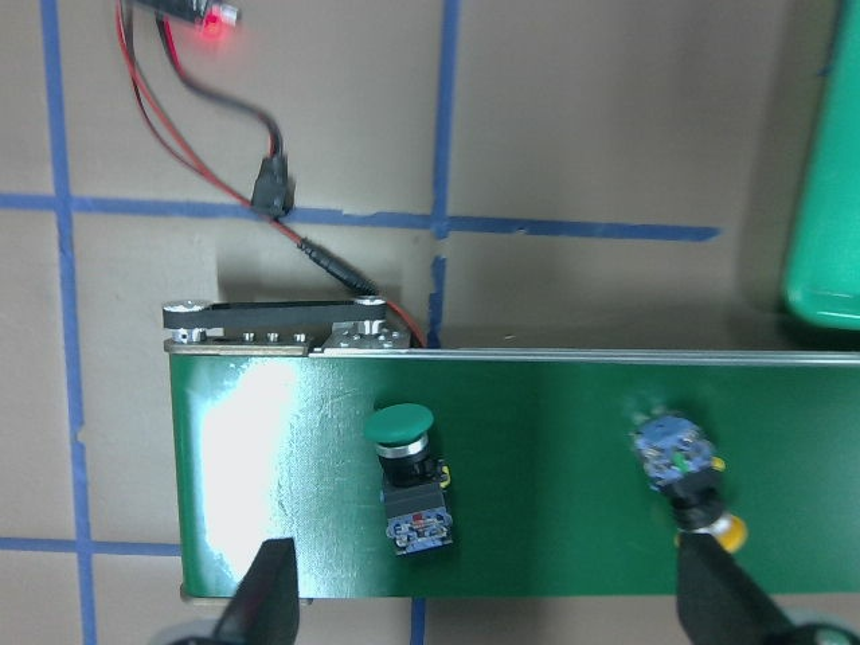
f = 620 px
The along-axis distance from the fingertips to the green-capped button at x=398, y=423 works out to 18.8 cm.
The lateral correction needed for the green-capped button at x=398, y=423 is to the left.
